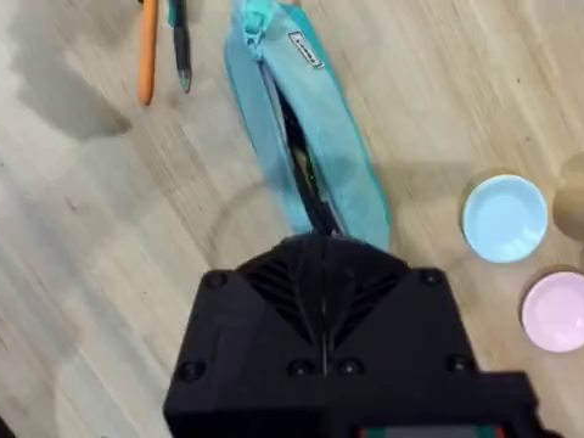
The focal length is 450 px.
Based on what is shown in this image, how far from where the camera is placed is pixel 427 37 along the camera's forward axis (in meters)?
0.383

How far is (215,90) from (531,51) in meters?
0.283

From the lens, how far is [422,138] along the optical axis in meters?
0.396

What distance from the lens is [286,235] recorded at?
0.416 meters

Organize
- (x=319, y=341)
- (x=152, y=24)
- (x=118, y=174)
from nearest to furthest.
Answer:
(x=319, y=341) < (x=152, y=24) < (x=118, y=174)

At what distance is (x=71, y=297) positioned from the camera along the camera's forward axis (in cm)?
42.1

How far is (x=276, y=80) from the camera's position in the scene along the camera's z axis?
0.296 metres

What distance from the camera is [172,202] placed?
407 millimetres

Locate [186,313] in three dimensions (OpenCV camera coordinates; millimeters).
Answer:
(-97, 88, 423)

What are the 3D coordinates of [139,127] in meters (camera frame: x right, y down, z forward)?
(-0.133, -0.080, 0.397)

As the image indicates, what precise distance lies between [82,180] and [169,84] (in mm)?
115

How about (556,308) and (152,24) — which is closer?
(152,24)

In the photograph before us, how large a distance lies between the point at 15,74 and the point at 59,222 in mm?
130

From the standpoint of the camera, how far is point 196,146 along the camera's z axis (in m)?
0.399

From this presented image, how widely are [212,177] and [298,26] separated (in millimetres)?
148

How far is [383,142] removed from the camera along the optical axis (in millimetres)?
397

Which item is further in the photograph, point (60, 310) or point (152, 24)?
point (60, 310)

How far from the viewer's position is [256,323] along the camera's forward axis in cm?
14.6

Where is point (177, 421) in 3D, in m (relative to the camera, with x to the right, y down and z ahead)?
(-0.030, 0.054, 0.122)

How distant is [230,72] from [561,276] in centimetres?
35.2

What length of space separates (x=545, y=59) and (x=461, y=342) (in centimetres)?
36.0

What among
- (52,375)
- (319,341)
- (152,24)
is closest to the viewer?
(319,341)

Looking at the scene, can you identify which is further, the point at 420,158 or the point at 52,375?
the point at 52,375
